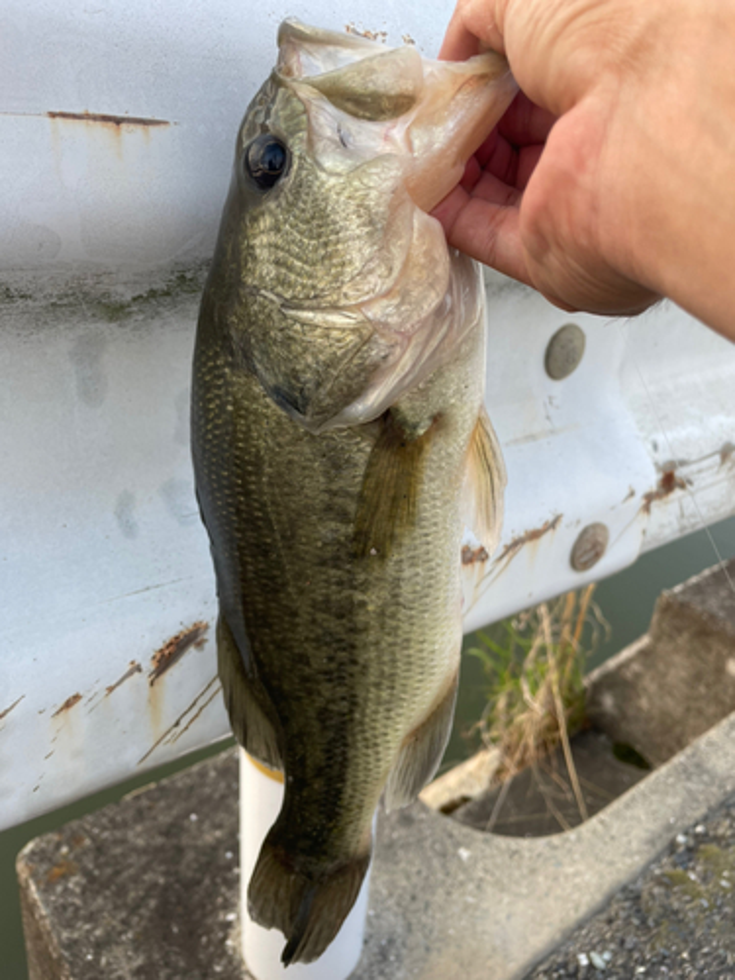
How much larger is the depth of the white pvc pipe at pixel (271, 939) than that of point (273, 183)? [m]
The white pvc pipe at pixel (271, 939) sits 0.360 m further back.
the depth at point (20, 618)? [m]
That's 0.845 m.
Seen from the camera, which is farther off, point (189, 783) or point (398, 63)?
The more distant is point (189, 783).
